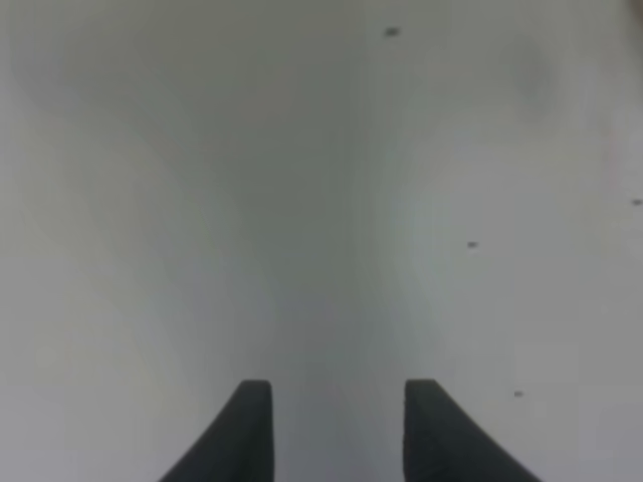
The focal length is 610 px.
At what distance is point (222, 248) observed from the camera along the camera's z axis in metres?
0.20

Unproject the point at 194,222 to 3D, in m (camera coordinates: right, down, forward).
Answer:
(-0.040, -0.005, 0.195)

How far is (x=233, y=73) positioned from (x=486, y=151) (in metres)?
0.09

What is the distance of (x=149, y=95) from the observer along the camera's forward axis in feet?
0.61

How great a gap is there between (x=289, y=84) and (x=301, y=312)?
0.07 metres

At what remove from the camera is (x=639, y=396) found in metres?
0.23

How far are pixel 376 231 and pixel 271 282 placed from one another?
0.04m

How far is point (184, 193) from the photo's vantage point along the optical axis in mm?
192

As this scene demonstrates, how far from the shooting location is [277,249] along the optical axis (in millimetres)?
200

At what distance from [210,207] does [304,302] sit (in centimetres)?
4.5

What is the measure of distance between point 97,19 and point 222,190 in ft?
0.20

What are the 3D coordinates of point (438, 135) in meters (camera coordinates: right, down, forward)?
(0.039, -0.034, 0.200)

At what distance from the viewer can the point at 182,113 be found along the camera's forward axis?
18.7 centimetres

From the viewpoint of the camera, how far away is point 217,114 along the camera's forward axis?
189mm

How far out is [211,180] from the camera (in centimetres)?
19.3

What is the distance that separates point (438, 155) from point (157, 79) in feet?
0.30

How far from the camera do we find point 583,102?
205mm

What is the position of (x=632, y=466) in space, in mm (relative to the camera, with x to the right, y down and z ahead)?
(121, 88, 238)
